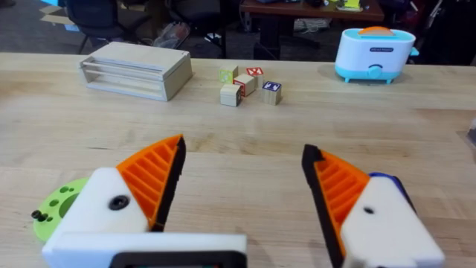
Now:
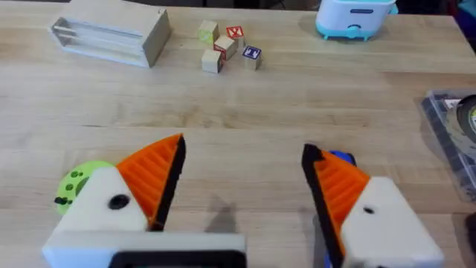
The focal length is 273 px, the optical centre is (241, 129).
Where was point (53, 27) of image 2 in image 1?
[82, 63]
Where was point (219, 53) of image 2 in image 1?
[238, 86]
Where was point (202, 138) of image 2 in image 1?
[216, 163]
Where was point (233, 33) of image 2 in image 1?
[252, 72]
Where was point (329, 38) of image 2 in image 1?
[350, 81]
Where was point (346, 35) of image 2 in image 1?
[368, 76]
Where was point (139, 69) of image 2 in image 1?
[156, 102]
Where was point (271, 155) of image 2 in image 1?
[296, 182]
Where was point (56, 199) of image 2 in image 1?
[35, 212]
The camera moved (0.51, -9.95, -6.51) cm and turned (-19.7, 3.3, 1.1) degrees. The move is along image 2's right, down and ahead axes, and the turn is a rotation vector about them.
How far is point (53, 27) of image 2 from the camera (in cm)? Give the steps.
Same point in image 1: (82, 63)
Lens distortion: small
With the camera's turn undone = (82, 63) rotated by (19.7, -3.3, -1.1) degrees = (29, -52)
Disparity in y = -52 - 27 = -79 px
Pixels from centre = -52 - 129 = -181 px
Depth = (focal length × move down - pixels from centre × move ahead) / disparity = (273 × (-9.95) - (-181) × (-6.51)) / (-79) = (-2716.35 - 1178.31) / (-79) = -3894.66 / (-79) = 49.3 cm
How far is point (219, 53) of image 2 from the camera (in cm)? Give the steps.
Same point in image 1: (238, 86)
Lens distortion: small
With the camera's turn undone = (238, 86) rotated by (19.7, -3.3, -1.1) degrees = (219, -20)
Disparity in y = -20 - 53 = -73 px
Pixels from centre = -20 - 129 = -149 px
Depth = (focal length × move down - pixels from centre × move ahead) / disparity = (273 × (-9.95) - (-149) × (-6.51)) / (-73) = (-2716.35 - 969.99) / (-73) = -3686.34 / (-73) = 50.5 cm
